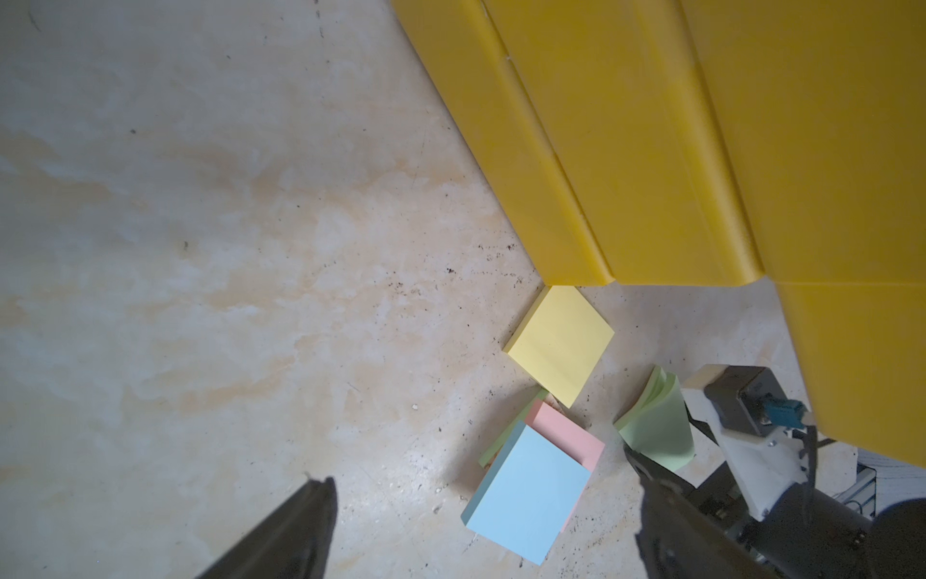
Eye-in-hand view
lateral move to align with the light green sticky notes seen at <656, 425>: right: 17.1 cm
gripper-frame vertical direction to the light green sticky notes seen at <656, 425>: down
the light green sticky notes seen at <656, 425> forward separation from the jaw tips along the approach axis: 15.4 cm
